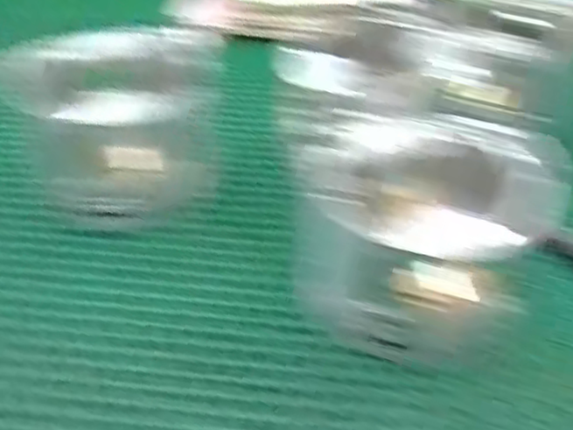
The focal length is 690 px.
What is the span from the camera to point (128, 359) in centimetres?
37.3

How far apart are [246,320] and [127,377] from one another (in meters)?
0.074

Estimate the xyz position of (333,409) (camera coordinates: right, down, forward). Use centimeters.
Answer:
(2.4, 10.0, 35.3)

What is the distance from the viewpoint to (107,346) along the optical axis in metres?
0.379

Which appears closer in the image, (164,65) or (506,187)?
(506,187)

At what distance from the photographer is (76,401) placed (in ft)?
1.151

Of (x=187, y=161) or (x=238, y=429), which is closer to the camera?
(x=238, y=429)

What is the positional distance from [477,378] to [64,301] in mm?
238

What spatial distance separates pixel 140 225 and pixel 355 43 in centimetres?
18.6

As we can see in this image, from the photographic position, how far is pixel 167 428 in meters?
0.343

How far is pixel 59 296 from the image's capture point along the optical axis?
409 mm

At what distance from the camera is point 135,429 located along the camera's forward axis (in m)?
0.341

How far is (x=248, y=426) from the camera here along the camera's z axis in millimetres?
346

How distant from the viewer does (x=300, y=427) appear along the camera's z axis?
346mm

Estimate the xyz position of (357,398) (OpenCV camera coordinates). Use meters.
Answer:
(0.037, 0.095, 0.356)

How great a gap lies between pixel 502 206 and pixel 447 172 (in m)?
0.055

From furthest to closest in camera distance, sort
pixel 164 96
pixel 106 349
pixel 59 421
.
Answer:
pixel 164 96 > pixel 106 349 > pixel 59 421

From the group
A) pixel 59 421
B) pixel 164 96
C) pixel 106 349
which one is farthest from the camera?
pixel 164 96

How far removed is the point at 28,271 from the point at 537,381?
30.1cm

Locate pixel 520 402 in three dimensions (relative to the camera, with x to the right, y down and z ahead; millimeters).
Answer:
(119, 95, 351)

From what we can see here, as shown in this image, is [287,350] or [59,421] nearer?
[59,421]

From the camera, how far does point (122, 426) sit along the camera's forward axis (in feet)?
1.122

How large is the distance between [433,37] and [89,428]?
0.319m
